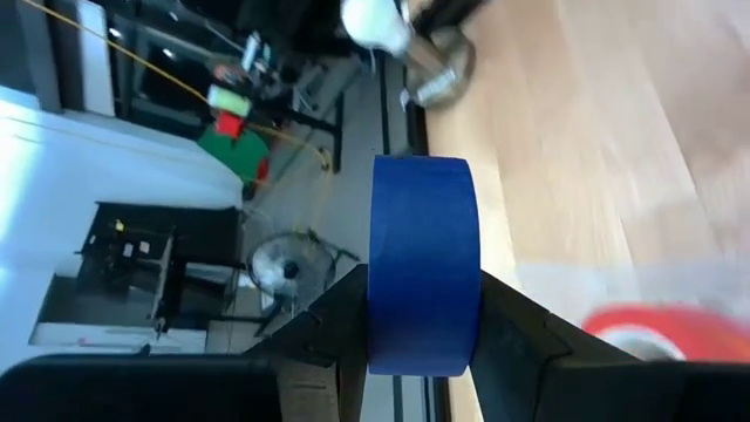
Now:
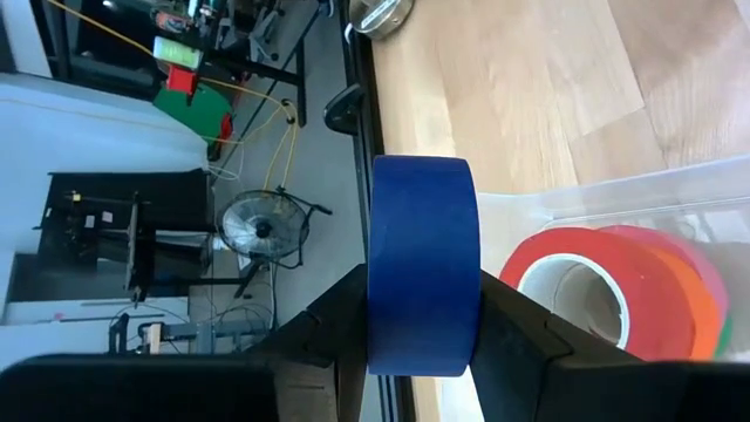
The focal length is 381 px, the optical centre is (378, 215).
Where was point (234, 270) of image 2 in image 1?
[257, 309]
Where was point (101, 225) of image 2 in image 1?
[137, 255]
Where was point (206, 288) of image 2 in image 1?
[226, 325]
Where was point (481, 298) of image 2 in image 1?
on the gripper
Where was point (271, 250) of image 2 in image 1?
[295, 291]
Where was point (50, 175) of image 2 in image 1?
[97, 204]
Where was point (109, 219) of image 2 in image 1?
[146, 250]
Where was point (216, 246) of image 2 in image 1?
[241, 284]
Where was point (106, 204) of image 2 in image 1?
[144, 235]
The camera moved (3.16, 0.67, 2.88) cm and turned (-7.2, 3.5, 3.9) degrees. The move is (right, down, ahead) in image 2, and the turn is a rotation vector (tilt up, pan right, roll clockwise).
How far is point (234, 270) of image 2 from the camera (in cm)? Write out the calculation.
In image 1: (257, 309)
Lens distortion: small
Without the rotation = (257, 309) rotated by (7.2, -3.5, -3.9) degrees = (239, 270)
Parallax in x = 239 − 234 = 5 px, too small to triangulate
Estimated depth ≈ 340.1 cm
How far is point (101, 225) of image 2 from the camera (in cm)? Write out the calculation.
In image 1: (137, 255)
Lens distortion: small
Without the rotation = (137, 255) rotated by (7.2, -3.5, -3.9) degrees = (107, 225)
Parallax in x = 107 − 101 = 6 px, too small to triangulate
Estimated depth ≈ 263.6 cm
